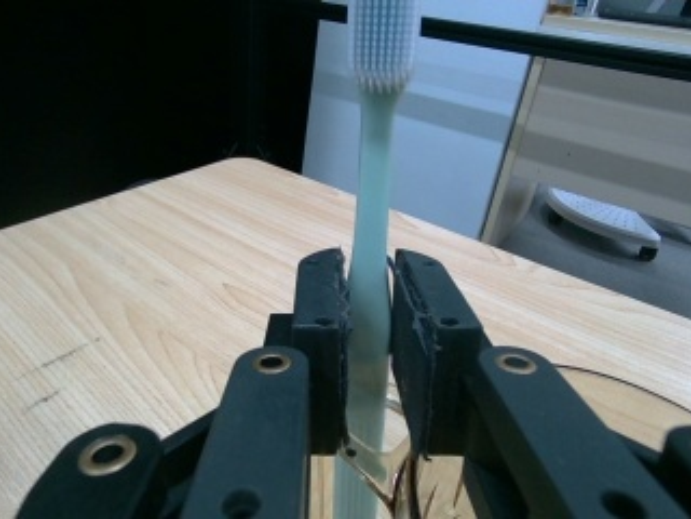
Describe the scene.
A black two-fingered gripper is positioned around an upright, pale blue-green toothbrush above a light wood-grain table. Something clear and shiny with a curved rim is partly visible behind the gripper. In the background are a dark area on the left, pale panels, and a light-coloured base with casters on a grey floor.
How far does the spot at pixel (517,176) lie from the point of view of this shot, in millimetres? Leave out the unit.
1336
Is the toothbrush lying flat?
No, it's upright.
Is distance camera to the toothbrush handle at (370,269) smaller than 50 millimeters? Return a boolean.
false
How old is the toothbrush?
I can't tell from the photo.
